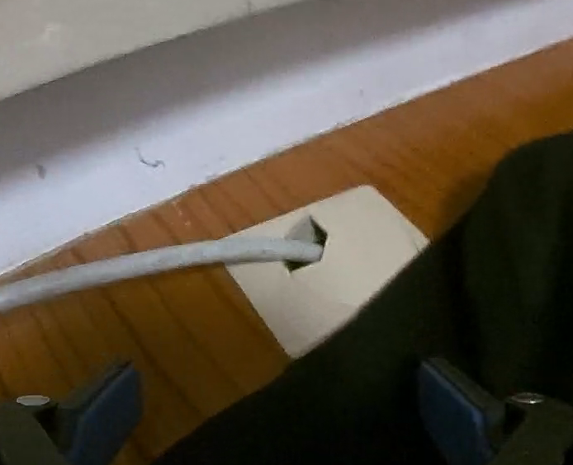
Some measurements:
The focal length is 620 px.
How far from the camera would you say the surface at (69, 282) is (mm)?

~183 millimeters

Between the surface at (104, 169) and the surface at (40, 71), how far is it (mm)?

~80 millimeters

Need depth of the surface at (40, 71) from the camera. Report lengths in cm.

~12.7 centimeters

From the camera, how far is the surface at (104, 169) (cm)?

~20.5 centimeters

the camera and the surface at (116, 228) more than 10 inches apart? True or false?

false

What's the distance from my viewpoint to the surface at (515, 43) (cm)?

~31.9 centimeters

